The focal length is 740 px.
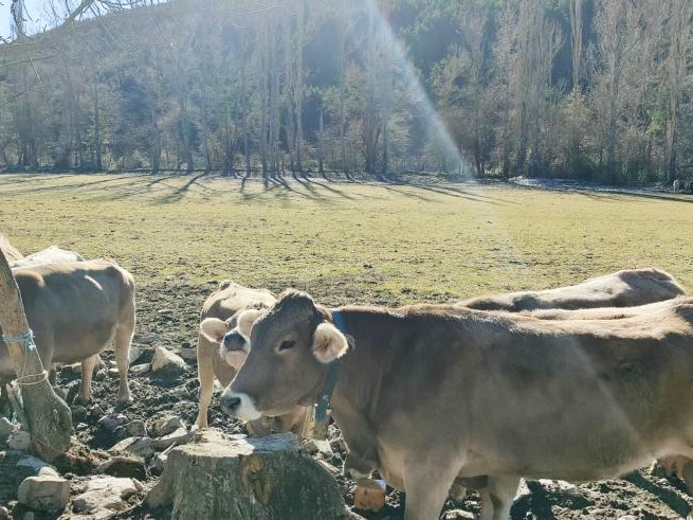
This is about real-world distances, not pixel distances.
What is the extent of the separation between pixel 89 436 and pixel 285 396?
3.63 meters

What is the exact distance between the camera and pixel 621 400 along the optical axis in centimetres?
507

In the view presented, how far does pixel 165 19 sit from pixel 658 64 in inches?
2521

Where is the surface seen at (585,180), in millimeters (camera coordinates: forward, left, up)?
(64308, -20866, 6924)

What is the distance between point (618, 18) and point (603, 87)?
5947 millimetres

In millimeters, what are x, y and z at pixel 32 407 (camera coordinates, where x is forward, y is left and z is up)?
(6780, 2834, -1327)

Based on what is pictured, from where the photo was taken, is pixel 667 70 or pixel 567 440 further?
pixel 667 70

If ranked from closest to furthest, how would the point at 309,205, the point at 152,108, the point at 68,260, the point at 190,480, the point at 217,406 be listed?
1. the point at 190,480
2. the point at 217,406
3. the point at 68,260
4. the point at 309,205
5. the point at 152,108

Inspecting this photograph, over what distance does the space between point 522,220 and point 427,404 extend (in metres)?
26.8

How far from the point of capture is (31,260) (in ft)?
41.1

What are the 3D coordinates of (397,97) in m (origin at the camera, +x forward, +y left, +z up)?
(71.40, -4.90, 15.58)

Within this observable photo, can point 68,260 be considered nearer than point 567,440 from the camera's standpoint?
No

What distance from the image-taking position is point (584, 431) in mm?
5074

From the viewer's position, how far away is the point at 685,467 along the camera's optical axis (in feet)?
19.2

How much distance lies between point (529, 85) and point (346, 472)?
65.7 m

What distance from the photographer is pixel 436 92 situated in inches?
2999

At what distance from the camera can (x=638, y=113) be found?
6481 centimetres

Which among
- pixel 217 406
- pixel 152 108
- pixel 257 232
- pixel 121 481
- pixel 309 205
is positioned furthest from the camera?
pixel 152 108

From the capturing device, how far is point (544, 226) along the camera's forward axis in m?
28.5

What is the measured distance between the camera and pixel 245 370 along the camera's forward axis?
5215 mm

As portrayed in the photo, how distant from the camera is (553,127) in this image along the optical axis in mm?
66923

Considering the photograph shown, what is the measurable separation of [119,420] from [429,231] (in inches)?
767

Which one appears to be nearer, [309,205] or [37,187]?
[309,205]
